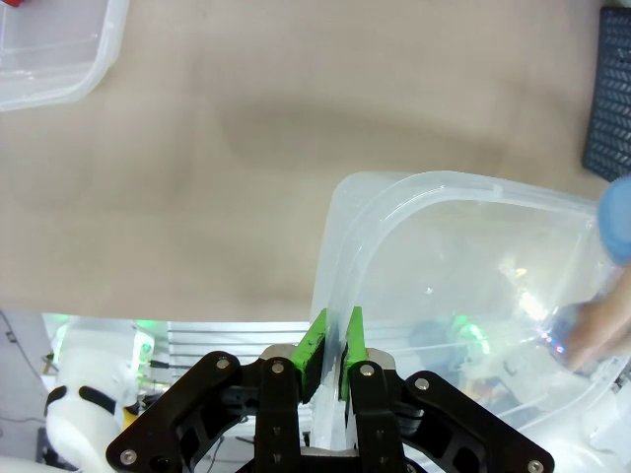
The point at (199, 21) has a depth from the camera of 26.7 centimetres.
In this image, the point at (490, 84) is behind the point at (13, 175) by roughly 8.5 centimetres.
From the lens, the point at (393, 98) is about 34.5 centimetres away.
